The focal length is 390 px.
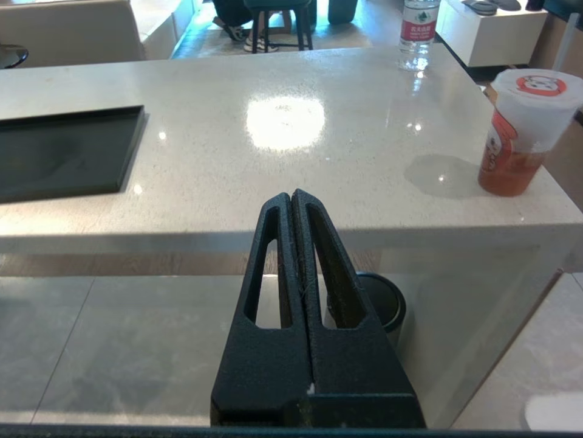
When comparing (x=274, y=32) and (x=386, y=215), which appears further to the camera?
(x=274, y=32)

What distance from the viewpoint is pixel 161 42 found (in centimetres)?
237.3

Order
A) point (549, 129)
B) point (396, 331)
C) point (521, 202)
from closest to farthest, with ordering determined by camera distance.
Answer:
point (549, 129) < point (521, 202) < point (396, 331)

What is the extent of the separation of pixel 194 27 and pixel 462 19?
209.8 cm

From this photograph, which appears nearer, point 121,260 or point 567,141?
point 121,260

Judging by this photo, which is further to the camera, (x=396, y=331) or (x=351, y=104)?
(x=396, y=331)

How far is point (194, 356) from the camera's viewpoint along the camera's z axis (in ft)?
4.005

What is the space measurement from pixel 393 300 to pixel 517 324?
399 mm

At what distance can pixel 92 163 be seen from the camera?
0.586 metres

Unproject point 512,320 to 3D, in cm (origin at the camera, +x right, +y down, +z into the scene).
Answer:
(34.2, 15.9, 63.7)

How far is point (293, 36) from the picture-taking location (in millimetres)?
3030

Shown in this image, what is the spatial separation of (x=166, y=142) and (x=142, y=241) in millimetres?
212

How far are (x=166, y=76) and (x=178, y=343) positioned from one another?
2.749ft

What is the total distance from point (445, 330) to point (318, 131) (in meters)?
0.496

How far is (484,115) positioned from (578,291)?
1092 mm

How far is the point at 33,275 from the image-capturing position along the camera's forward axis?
144.7 cm

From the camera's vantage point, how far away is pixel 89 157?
0.598 meters

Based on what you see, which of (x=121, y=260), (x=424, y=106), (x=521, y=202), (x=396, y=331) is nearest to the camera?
(x=521, y=202)

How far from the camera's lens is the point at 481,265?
0.673 metres

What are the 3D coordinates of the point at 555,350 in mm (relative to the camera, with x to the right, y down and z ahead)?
(806, 405, 1263)

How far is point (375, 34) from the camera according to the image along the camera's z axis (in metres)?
3.313

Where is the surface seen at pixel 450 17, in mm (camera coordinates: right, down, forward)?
(1103, -1411, 2844)

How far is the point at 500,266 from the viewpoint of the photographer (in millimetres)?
619
